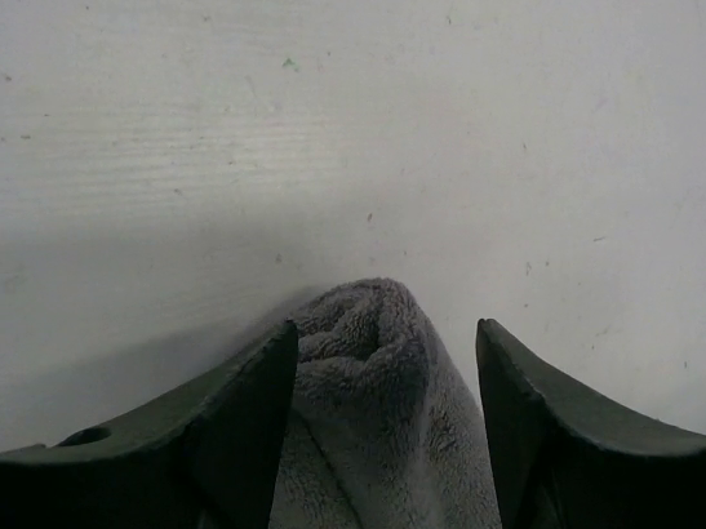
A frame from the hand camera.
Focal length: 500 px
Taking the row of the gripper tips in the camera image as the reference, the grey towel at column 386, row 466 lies below it.
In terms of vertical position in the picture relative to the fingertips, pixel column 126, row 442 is further down.
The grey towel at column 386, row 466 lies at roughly 6.4 inches from the camera.
